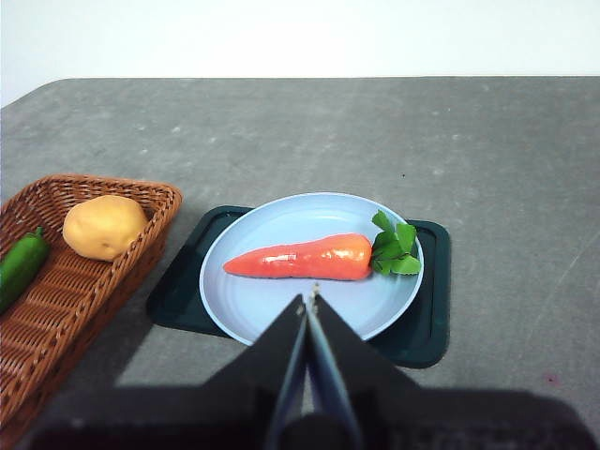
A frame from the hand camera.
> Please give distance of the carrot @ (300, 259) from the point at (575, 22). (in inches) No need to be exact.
Just about 22 in.
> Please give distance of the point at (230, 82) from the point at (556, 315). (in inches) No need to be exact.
Just about 26 in.
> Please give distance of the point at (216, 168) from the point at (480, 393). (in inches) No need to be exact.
Just about 22 in.
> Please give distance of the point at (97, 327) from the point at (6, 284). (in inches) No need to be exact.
Just about 4 in.
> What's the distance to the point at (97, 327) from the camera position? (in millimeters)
That's 370 mm.
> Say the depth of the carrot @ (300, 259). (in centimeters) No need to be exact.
The camera is 37 cm from the carrot @ (300, 259).
